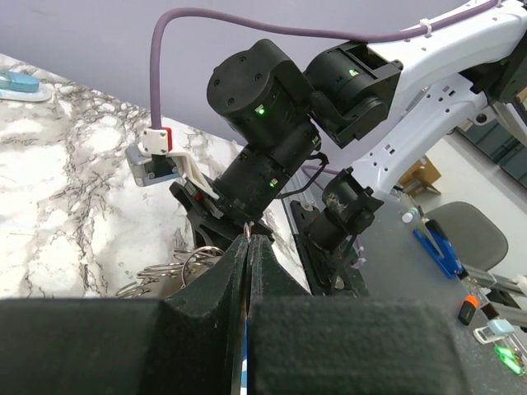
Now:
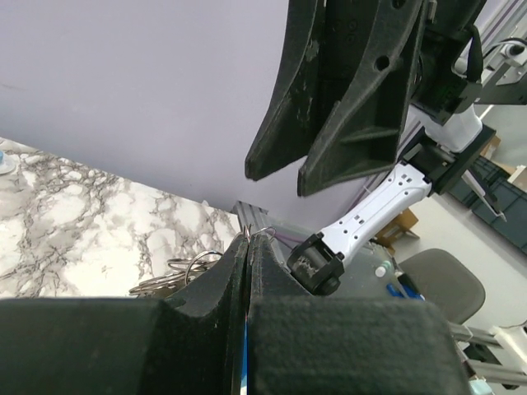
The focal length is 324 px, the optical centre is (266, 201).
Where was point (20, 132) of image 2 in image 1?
[51, 63]
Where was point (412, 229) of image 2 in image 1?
[433, 184]
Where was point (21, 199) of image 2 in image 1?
[61, 127]
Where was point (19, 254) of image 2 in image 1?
[66, 177]
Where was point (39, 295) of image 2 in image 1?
[88, 214]
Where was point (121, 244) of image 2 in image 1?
hidden
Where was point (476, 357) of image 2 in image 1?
[499, 301]
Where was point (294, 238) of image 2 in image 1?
[323, 180]
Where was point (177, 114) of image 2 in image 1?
[208, 45]
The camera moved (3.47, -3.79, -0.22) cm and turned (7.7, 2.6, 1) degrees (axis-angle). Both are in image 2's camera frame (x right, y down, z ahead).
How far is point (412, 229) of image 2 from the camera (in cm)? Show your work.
In image 1: (433, 184)
Lens distortion: small
Corrected for the turn = (433, 184) rotated by (-7.7, -2.6, -1) degrees = (415, 225)
Disparity in y = 225 - 229 = -4 px, too small to triangulate
Estimated depth ≈ 270.3 cm
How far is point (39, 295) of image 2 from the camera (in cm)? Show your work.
In image 1: (88, 214)
Lens distortion: small
Corrected for the turn = (88, 214) rotated by (-7.7, -2.6, -1) degrees = (66, 262)
Disparity in y = 262 - 295 = -33 px
Pixels from centre = 262 - 201 = 61 px
Depth = (focal length * move down - pixels from centre * move ahead) / disparity = (324 * (-3.79) - 61 * (-0.22)) / (-33) = (-1227.96 - (-13.42)) / (-33) = -1214.54 / (-33) = 36.8 cm
